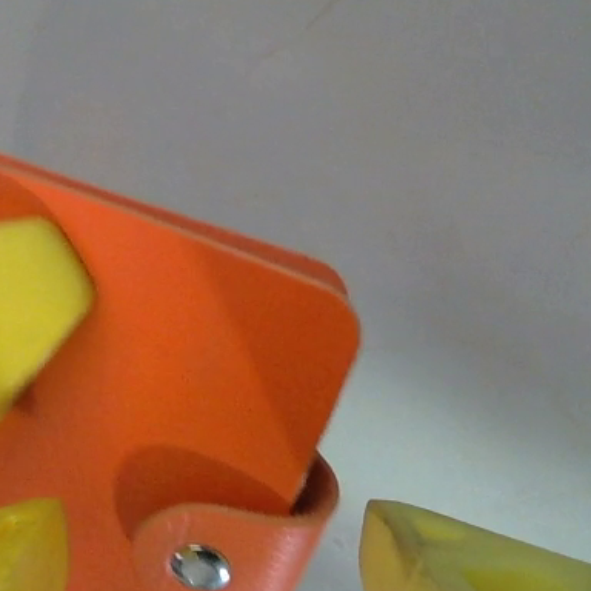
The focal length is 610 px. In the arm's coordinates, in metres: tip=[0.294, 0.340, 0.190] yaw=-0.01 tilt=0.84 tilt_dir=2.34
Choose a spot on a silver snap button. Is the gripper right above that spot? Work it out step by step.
Silver snap button: at (200, 567)
Where the gripper would land: (215, 528)
Gap right in the picture ≈ -0.004 m
Gap up in the picture ≈ -0.007 m
Picture right, in the arm's axes = (cos(yaw), sin(yaw)) = (cos(-0.01), sin(-0.01)) = (1.000, -0.010)
Picture up, in the arm's axes = (-sin(yaw), cos(yaw)) = (0.010, 1.000)
Move = gap right × picture right + gap up × picture up = -0.004 × (1.000, -0.010) + (-0.007) × (0.010, 1.000) = (-0.004, -0.007) m
Goal = tip + move = (0.294, 0.340) + (-0.004, -0.007) = (0.290, 0.333) m
Length of the move = √((-0.004)² + (-0.007)²) = 0.008 m
Lined up (within 0.02 m)? 0.008 < 0.02, so yes
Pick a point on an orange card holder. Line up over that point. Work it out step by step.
Orange card holder: at (173, 420)
Where the gripper would land: (215, 528)
Gap right in the picture ≈ -0.006 m
Gap up in the picture ≈ 0.016 m
Picture right, in the arm's axes = (cos(yaw), sin(yaw)) = (cos(-0.01), sin(-0.01)) = (1.000, -0.010)
Picture up, in the arm's axes = (-sin(yaw), cos(yaw)) = (0.010, 1.000)
Move = gap right × picture right + gap up × picture up = -0.006 × (1.000, -0.010) + 0.016 × (0.010, 1.000) = (-0.006, 0.016) m
Goal = tip + move = (0.294, 0.340) + (-0.006, 0.016) = (0.288, 0.356) m
Length of the move = √((-0.006)² + 0.016²) = 0.017 m
Already lined up (within 0.02 m)? 0.017 < 0.02, so yes
